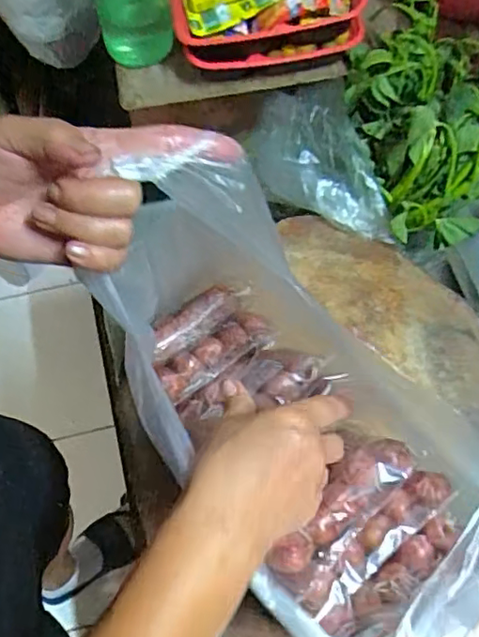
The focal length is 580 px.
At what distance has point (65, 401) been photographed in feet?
4.69

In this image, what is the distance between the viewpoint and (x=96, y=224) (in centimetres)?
29.9

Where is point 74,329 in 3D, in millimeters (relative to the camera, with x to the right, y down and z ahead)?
(-407, 28, 1411)

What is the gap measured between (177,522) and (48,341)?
3.883 ft

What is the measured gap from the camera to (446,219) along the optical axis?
2.172ft

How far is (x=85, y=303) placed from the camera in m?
1.38

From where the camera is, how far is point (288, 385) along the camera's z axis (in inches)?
17.70

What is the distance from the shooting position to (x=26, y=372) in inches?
56.17

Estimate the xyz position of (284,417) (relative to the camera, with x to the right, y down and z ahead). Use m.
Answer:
(0.028, 0.063, 0.369)

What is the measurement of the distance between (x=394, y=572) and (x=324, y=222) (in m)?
0.40

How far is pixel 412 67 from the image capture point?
653 mm

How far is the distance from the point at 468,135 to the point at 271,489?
45.6 centimetres

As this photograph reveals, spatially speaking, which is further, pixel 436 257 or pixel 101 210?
pixel 436 257

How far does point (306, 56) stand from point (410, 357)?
368mm

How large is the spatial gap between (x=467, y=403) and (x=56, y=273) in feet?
3.32

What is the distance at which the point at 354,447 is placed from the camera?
445mm

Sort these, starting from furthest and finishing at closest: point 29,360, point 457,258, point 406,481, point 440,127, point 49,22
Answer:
1. point 29,360
2. point 49,22
3. point 457,258
4. point 440,127
5. point 406,481

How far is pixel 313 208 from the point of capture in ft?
2.24

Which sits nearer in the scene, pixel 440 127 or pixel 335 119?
pixel 440 127

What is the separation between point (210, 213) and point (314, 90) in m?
0.49

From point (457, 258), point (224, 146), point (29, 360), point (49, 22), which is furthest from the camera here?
point (29, 360)

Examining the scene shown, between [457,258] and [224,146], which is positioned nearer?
[224,146]

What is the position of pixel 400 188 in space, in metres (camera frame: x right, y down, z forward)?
(0.174, -0.142, 0.648)
